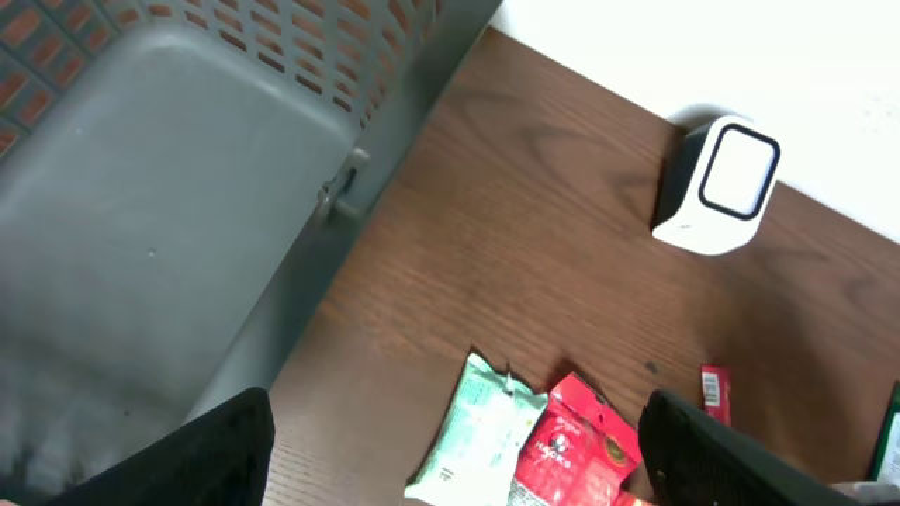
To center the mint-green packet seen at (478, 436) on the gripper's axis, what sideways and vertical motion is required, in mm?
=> Go 22 mm right and 240 mm down.
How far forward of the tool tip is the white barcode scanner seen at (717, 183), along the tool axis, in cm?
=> Estimated 36.0 cm.
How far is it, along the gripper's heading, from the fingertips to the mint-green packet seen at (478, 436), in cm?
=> 21.1 cm forward.
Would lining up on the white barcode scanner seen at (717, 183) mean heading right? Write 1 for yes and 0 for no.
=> 1
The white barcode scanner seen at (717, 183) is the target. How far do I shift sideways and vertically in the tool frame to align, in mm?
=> Go 259 mm right and 62 mm down.
